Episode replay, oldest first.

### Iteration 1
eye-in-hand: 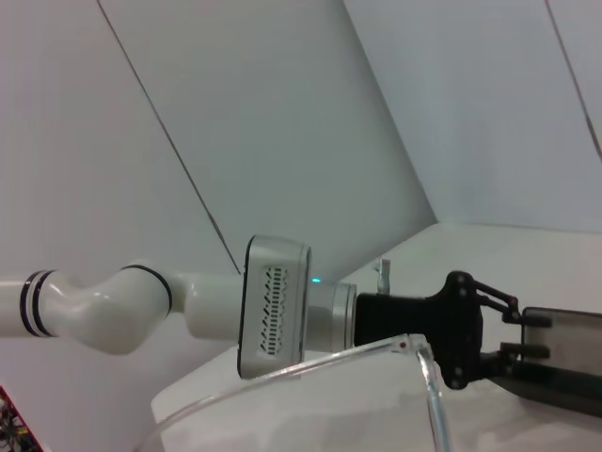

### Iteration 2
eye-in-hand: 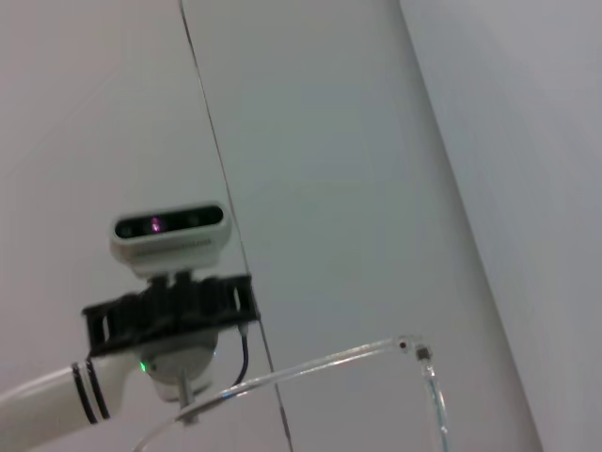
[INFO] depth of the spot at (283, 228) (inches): 37
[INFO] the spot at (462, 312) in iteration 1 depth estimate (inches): 19
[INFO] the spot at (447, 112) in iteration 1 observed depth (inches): 36
